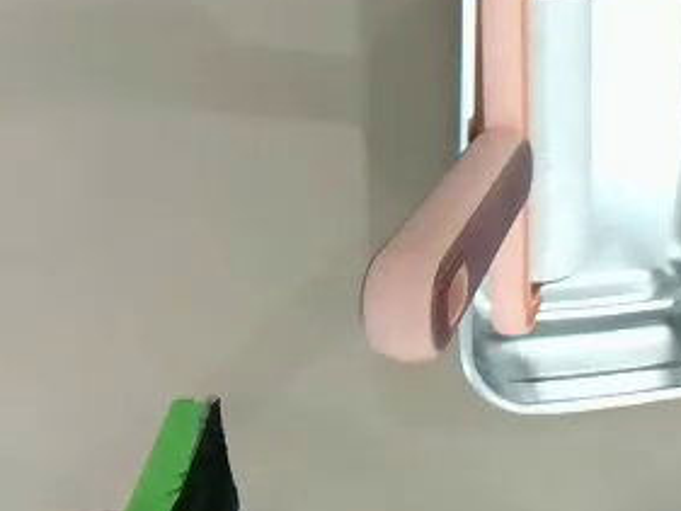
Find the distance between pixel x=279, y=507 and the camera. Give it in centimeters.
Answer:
Depth: 39.1 centimeters.
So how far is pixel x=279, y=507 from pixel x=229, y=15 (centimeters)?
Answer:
21.7 centimeters
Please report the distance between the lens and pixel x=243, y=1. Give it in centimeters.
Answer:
I'd estimate 30.7 centimeters.
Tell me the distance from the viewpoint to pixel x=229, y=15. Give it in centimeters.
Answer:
I'd estimate 30.9 centimeters.
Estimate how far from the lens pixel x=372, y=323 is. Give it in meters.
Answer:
Maybe 0.180 meters.
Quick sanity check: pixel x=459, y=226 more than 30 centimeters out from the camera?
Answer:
Nope
